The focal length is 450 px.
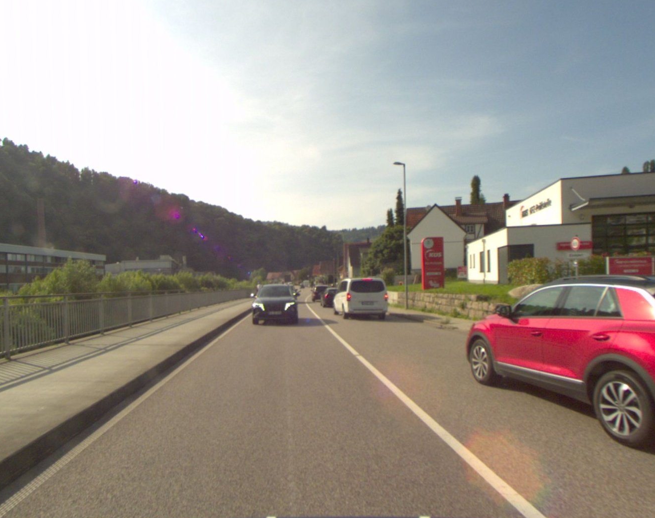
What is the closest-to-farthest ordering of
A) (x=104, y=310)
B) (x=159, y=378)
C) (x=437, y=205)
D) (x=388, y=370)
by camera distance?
(x=159, y=378) → (x=388, y=370) → (x=104, y=310) → (x=437, y=205)

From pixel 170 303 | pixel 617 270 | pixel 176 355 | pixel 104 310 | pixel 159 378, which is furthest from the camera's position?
pixel 170 303

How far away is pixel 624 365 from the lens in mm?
4301

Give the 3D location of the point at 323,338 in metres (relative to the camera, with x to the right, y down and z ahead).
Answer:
(-0.23, 2.53, 14.35)

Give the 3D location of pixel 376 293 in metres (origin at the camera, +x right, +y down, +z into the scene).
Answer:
(1.91, 1.51, 19.58)

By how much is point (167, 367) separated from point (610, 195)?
93.6ft

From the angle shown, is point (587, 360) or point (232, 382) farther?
point (232, 382)

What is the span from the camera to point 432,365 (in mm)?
9472

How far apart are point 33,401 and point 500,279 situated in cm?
2757

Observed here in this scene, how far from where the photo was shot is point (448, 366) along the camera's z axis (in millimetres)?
9422

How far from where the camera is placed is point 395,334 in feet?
50.6

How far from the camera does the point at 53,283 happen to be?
58.4m

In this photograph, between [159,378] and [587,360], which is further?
[159,378]

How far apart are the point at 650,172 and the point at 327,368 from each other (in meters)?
27.5

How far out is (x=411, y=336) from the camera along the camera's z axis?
14.8 metres

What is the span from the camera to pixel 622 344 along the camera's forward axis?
4545 mm

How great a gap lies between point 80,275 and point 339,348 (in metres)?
57.2

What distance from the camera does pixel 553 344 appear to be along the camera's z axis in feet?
17.4

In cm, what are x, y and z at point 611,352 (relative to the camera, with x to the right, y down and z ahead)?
(252, 86, 442)

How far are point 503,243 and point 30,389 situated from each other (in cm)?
2615

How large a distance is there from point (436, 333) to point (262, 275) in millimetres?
53556

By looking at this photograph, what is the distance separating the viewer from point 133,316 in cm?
1495

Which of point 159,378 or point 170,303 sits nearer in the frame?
point 159,378
